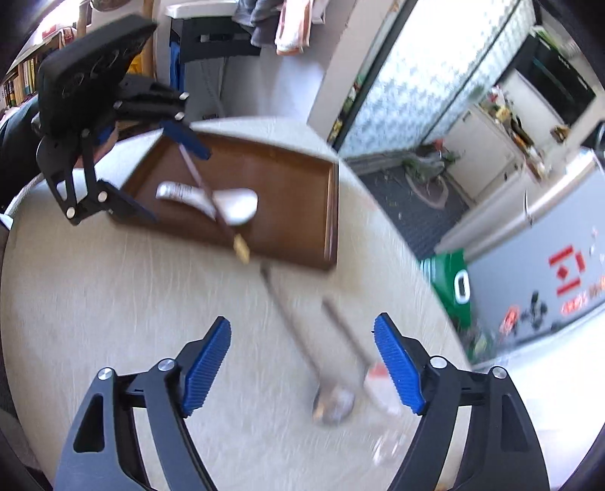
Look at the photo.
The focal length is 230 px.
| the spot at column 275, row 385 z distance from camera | 21 cm |
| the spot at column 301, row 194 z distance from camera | 31 cm |
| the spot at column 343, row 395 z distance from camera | 22 cm |
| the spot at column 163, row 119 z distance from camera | 15 cm |
